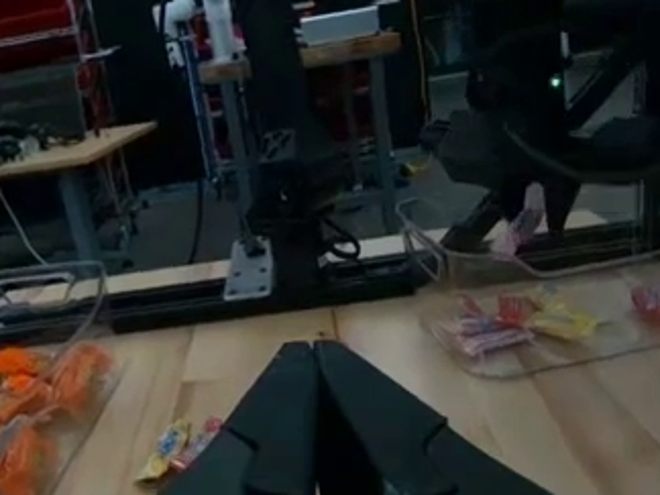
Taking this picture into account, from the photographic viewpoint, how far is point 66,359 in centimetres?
53.5

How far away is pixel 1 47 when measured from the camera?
3113mm

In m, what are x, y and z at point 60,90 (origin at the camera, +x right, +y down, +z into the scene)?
(-1.259, -0.733, 2.949)

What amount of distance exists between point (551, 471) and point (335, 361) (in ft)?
1.204

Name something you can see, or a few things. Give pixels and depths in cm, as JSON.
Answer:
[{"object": "pink-and-yellow tray", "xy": [575, 318], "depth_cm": 56.3}, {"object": "loose candy", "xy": [176, 449], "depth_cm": 45.2}]

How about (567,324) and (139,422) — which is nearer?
(139,422)

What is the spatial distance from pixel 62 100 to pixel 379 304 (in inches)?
106.80

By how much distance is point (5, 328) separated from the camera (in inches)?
26.28

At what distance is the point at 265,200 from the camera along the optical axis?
2.129 ft

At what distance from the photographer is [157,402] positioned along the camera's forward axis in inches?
21.17

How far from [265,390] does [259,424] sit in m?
0.011

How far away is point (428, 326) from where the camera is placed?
0.611 metres

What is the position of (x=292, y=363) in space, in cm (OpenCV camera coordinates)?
(-0.6, 1.7, 9.5)

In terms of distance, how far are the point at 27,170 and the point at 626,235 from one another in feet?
6.975

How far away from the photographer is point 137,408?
530 millimetres

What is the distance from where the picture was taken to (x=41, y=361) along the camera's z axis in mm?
562

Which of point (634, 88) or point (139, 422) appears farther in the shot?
point (634, 88)

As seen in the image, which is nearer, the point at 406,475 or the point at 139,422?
the point at 406,475
